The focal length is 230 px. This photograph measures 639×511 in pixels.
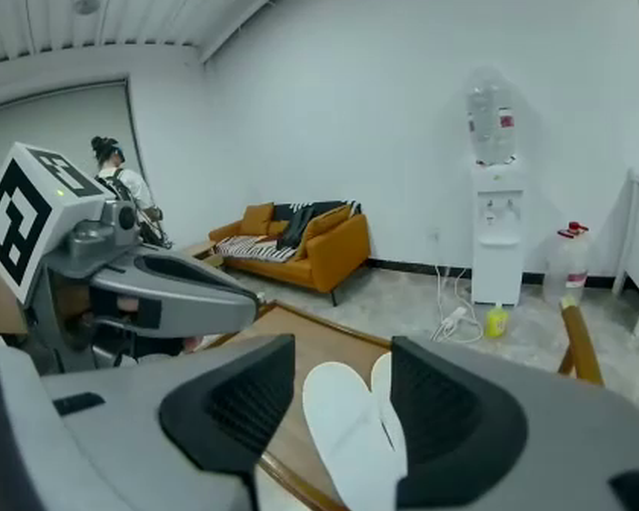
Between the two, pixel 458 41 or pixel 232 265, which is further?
pixel 232 265

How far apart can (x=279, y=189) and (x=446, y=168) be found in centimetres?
171.5

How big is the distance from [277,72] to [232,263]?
6.677 ft

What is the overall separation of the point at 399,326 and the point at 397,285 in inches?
18.00

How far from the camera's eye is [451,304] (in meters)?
1.372

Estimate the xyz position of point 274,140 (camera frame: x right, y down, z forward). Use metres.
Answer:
(-0.482, -1.177, 2.179)

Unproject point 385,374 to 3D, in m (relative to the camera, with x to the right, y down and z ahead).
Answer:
(0.112, 0.211, 0.374)

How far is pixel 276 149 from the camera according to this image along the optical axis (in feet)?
7.276

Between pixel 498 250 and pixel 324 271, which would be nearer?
pixel 498 250

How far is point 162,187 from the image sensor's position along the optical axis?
2.396 m

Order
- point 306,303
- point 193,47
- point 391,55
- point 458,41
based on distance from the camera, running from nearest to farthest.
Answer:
point 458,41 → point 391,55 → point 306,303 → point 193,47

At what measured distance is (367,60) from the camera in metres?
1.284

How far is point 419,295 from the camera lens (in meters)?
1.557

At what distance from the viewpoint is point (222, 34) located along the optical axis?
1.841 metres

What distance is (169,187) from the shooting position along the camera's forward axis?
2.454 meters

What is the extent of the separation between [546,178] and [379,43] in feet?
4.701

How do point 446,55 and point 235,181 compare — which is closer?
point 446,55

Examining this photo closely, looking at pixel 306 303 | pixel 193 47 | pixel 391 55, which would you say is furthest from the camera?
pixel 193 47

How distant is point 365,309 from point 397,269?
1.792 feet

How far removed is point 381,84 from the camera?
1319 mm

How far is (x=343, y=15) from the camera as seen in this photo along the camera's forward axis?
1199mm

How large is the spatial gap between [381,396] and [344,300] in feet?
4.638

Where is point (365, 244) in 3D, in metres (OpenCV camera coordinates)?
(0.400, -0.096, 1.950)
